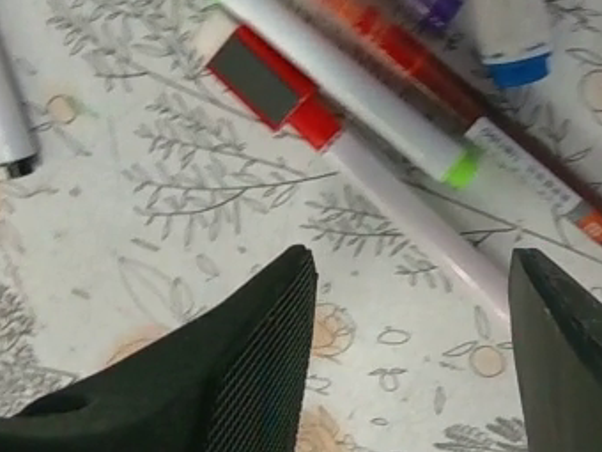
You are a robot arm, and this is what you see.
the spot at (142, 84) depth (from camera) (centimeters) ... 20.4
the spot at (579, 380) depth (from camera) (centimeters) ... 8.2
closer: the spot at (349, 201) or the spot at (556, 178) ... spot at (556, 178)
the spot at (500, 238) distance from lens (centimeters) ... 18.7
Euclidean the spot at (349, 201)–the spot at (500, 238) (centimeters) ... 3.9
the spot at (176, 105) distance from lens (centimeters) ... 20.3
